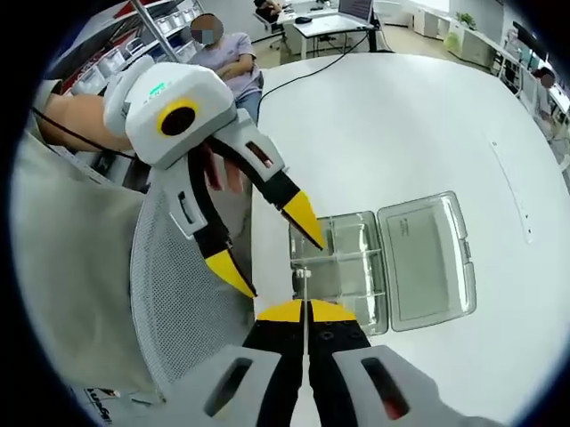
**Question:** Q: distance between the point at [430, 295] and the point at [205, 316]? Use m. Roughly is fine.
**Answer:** Around 0.33 meters

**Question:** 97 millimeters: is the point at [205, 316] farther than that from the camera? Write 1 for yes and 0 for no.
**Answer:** 1

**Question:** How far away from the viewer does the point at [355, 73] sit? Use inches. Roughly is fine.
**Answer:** Around 17 inches

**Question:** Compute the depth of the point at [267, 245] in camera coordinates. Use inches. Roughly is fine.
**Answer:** Around 12 inches

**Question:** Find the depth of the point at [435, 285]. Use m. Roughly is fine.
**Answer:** Around 0.18 meters

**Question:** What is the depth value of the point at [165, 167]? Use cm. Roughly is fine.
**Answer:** Around 11 centimeters

